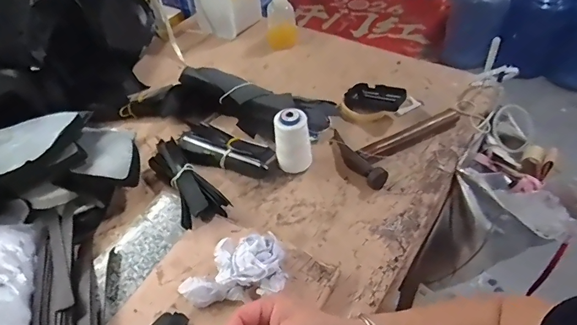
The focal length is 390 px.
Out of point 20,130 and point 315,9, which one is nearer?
point 20,130

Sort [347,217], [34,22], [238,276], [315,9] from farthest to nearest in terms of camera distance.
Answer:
[315,9], [34,22], [347,217], [238,276]

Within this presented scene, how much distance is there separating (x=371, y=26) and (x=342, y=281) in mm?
1995

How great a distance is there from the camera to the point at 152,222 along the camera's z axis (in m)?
0.57

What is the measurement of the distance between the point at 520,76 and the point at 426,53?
0.59 meters

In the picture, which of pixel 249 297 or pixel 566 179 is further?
pixel 566 179

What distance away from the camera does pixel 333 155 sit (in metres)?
0.64

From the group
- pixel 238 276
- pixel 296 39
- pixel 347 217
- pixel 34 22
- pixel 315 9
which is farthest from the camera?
pixel 315 9

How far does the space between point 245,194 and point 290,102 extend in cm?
18.7

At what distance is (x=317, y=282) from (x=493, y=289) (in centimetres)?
93.4

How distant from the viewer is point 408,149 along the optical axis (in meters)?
0.64

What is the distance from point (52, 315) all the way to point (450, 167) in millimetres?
572

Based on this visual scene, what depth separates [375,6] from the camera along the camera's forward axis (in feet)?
7.61

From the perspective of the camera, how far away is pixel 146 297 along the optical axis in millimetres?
486

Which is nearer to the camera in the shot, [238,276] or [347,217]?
[238,276]

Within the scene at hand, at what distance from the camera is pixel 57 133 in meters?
0.56

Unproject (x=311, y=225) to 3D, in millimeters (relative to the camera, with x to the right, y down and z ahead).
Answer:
(33, 90, 563)

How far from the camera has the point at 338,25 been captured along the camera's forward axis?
2.22 metres

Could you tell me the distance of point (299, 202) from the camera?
0.59 meters

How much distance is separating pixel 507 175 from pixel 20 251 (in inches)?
28.26

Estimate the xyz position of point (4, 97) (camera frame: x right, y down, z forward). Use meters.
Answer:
(-0.474, -0.108, 0.658)

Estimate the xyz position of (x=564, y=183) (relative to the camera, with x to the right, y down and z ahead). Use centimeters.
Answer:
(49.8, 3.7, 71.3)

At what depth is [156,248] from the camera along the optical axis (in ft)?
1.76
